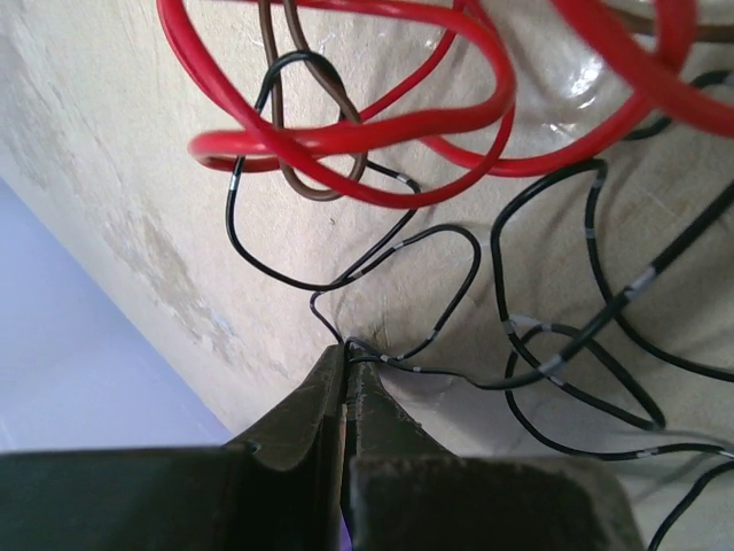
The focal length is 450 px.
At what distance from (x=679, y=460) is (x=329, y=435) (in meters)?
0.071

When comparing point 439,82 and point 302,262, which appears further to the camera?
point 302,262

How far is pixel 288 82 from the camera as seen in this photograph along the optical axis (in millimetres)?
108

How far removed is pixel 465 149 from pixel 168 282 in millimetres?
221

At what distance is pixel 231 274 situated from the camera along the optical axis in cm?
19.0

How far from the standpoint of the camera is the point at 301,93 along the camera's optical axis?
0.108 metres

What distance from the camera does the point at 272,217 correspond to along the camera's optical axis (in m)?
0.145

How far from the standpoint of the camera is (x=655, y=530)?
10.4 centimetres

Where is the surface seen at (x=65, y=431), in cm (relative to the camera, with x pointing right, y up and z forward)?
(-26.6, -13.1, 38.2)

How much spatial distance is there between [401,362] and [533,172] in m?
0.080

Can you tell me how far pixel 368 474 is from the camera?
32mm

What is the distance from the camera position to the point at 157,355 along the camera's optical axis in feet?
1.435

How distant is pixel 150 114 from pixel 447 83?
5.09 inches

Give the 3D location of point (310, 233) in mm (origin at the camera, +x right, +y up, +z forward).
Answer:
(-19, 14, 136)

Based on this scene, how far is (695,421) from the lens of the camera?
0.083 metres

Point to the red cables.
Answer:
(344, 138)

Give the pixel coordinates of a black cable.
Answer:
(443, 229)

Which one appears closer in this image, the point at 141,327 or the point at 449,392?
the point at 449,392

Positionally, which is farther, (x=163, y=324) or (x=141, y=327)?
(x=141, y=327)
